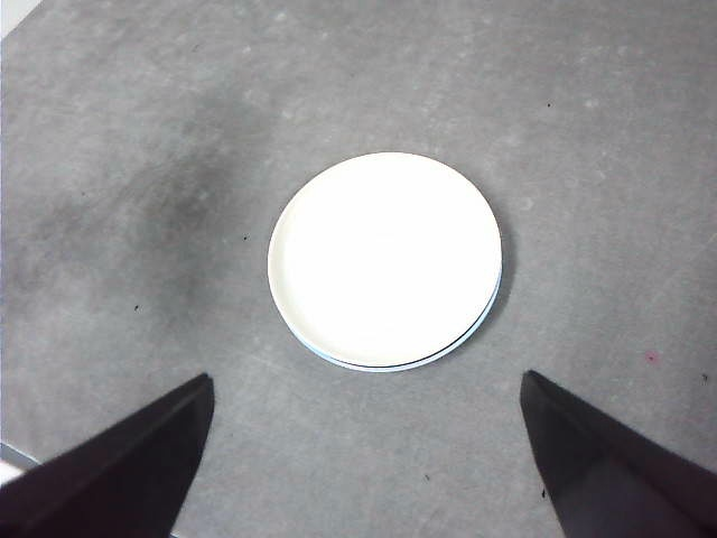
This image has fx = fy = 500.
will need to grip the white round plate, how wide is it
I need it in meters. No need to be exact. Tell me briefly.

Approximately 0.21 meters.

